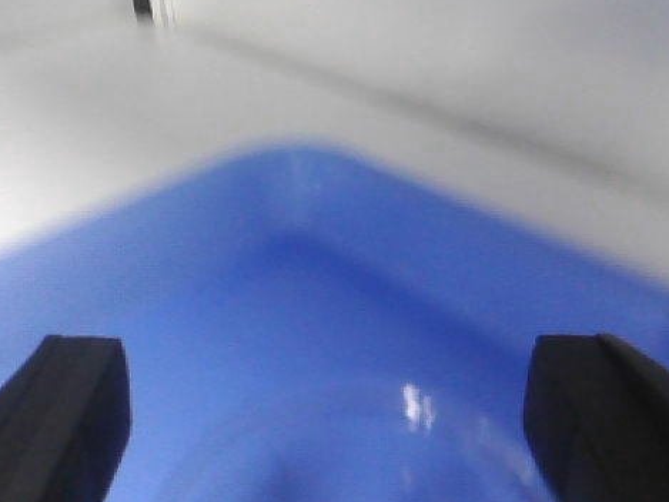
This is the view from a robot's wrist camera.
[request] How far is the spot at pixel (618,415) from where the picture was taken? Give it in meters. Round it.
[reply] roughly 0.09 m
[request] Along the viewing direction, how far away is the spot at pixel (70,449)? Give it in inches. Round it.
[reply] roughly 3 in
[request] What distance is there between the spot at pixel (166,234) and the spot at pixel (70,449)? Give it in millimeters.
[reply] roughly 171 mm
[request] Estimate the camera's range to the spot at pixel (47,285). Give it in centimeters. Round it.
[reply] roughly 23 cm
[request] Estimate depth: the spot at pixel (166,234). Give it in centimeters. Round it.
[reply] roughly 25 cm
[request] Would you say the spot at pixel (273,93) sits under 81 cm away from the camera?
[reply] yes
